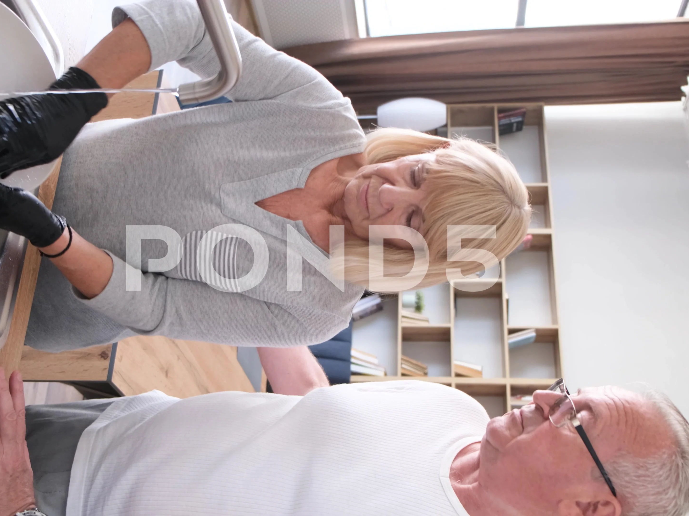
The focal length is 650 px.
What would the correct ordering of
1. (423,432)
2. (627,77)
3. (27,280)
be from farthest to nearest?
1. (627,77)
2. (423,432)
3. (27,280)

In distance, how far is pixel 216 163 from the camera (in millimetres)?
1070

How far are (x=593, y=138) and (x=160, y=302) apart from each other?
10.6 feet

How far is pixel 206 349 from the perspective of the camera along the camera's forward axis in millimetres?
1843

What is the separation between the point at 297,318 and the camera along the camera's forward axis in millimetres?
1139

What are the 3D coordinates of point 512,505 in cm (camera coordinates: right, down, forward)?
(27, 40, 106)

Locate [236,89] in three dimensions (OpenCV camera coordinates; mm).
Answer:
(-182, -284, 1082)

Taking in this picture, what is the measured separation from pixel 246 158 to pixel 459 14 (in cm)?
324

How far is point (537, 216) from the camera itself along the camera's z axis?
11.7 feet

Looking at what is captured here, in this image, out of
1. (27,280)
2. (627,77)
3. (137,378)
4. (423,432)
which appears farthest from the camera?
(627,77)

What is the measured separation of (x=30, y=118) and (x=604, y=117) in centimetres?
352

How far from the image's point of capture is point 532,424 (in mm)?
1099

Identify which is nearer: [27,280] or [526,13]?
[27,280]

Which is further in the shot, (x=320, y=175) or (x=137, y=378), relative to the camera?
(x=137, y=378)

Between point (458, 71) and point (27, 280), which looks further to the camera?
point (458, 71)

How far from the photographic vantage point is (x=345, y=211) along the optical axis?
3.86ft

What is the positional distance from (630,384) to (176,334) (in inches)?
30.9

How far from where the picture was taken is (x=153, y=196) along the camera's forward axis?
41.3 inches

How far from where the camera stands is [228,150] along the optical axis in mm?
1081

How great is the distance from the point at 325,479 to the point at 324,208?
46 cm

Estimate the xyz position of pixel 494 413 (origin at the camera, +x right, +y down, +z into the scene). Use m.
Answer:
(0.74, 0.78, 3.27)

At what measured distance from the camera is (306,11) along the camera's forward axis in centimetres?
346

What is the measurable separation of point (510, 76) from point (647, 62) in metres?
0.69
